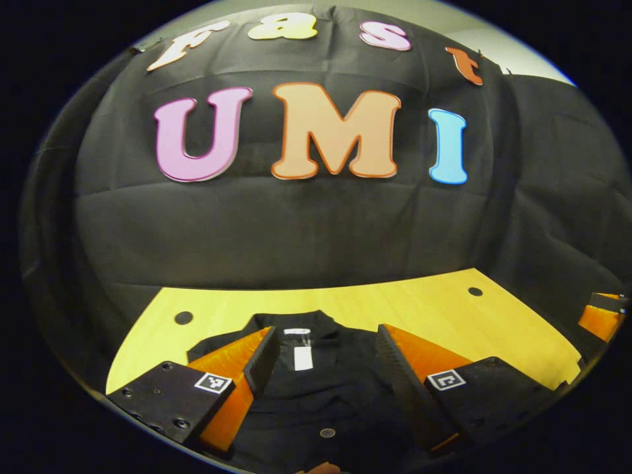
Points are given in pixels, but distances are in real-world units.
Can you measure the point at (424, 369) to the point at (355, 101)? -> 579 millimetres
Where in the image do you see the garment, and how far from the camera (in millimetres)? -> (313, 394), 217 millimetres
